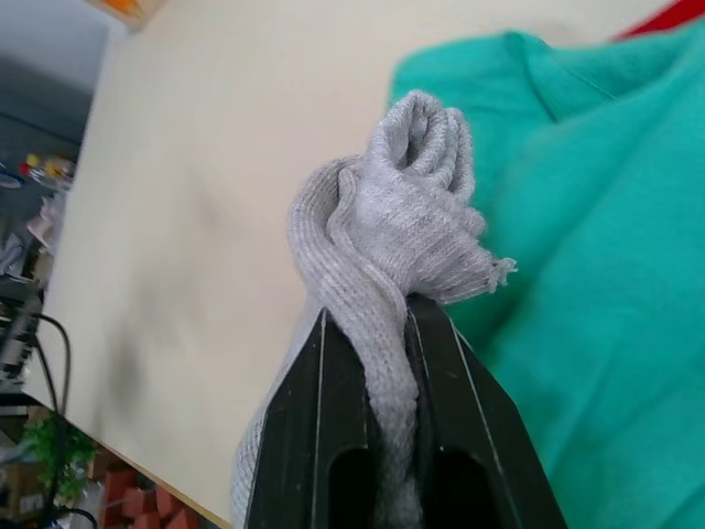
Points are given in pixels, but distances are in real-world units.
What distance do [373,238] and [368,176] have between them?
0.62 inches

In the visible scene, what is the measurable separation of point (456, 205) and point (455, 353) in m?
0.04

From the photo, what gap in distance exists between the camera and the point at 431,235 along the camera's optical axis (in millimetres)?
84

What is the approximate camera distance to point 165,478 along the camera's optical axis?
14.66 inches

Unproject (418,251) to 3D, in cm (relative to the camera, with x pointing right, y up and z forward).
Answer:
(1.2, 0.2, 8.4)

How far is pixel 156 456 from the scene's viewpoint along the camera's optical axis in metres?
0.39

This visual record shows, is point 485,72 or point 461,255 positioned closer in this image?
point 461,255

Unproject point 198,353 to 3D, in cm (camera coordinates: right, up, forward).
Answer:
(-13.5, -8.0, 37.2)

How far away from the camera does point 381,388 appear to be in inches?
2.43

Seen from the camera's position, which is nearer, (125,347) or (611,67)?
(611,67)

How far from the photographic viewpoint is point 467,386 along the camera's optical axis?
6.2 centimetres

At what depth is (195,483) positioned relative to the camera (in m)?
0.34

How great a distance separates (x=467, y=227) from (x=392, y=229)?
1.8 centimetres

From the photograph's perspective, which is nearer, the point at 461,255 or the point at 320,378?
the point at 320,378

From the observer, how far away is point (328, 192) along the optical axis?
0.10 meters

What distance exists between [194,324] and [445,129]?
1.119 ft

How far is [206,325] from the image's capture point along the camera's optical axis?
1.220ft

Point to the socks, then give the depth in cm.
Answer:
(390, 265), 8.3 cm
